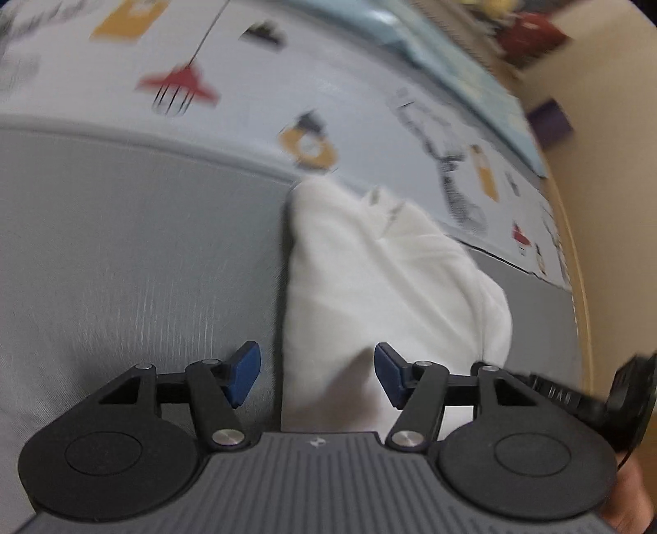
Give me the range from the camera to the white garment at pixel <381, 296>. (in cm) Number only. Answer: 19.0
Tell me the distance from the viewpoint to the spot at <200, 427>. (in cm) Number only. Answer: 6.3
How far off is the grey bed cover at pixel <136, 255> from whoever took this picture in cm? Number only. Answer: 16.1
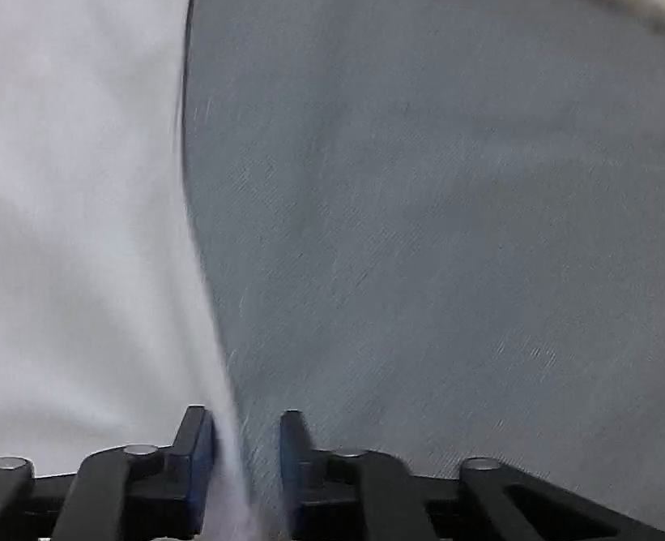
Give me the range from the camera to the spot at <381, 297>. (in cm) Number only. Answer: 19.6
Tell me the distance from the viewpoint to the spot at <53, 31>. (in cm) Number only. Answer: 20.5
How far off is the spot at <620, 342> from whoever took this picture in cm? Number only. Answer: 21.2
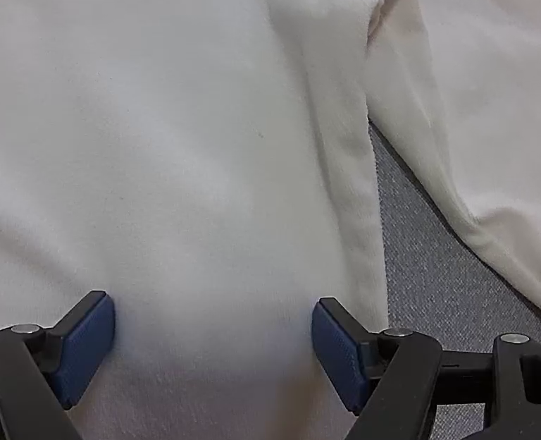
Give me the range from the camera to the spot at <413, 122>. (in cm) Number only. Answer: 18.7
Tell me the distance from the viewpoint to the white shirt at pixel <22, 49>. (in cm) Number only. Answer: 16.0
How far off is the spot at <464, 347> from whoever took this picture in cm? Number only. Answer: 18.0
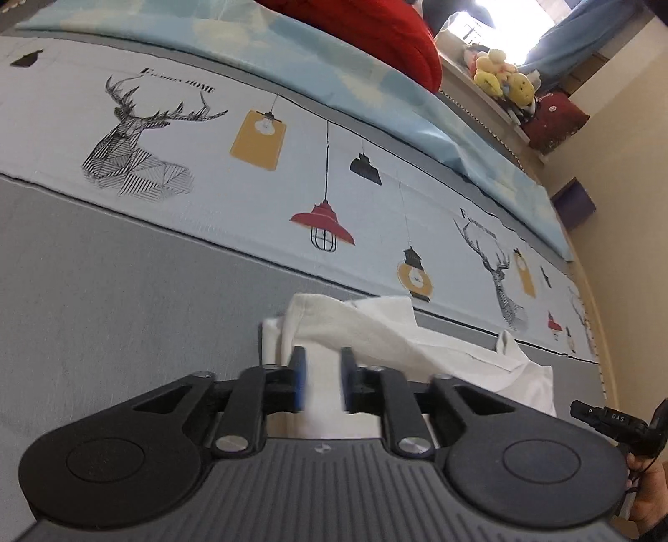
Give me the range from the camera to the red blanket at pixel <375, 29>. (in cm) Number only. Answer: 51.7
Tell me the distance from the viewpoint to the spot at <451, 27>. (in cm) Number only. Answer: 141.1
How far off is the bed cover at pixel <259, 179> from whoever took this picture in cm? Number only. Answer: 32.5
